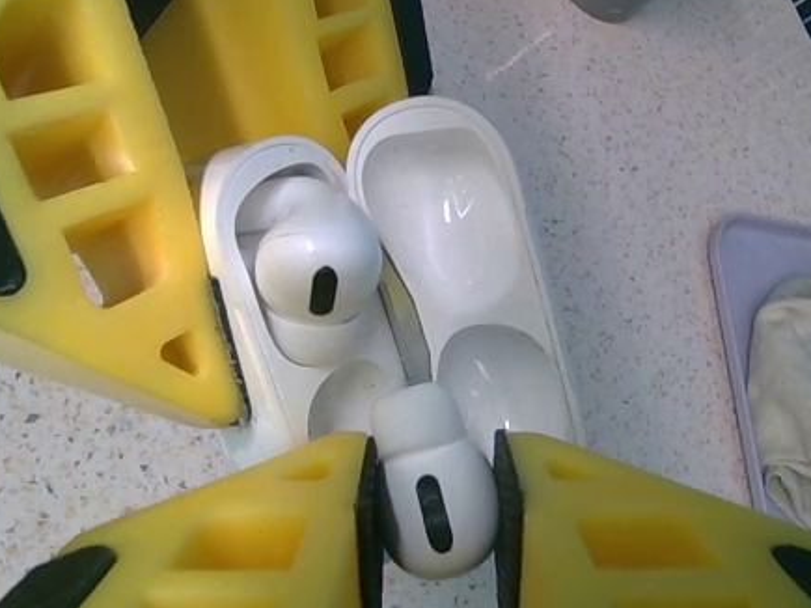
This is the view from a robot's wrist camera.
approx. length of the white earbud at (317, 263):
0.023 m
width of the white earbud at (317, 263) in scene:
0.015 m
